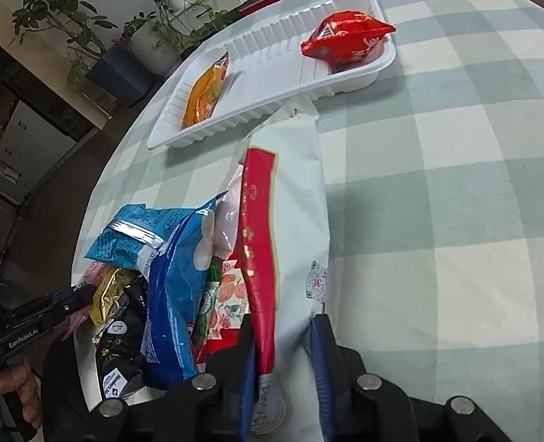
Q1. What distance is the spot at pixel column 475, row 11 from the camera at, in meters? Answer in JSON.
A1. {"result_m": 0.221}

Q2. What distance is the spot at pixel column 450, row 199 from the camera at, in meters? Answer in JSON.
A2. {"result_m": 0.155}

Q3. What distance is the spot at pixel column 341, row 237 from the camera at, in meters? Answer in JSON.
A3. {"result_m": 0.181}

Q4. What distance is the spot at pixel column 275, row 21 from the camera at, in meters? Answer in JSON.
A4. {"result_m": 0.352}

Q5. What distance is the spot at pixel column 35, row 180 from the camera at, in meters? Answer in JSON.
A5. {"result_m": 3.534}

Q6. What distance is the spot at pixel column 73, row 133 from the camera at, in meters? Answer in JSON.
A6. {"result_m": 2.830}

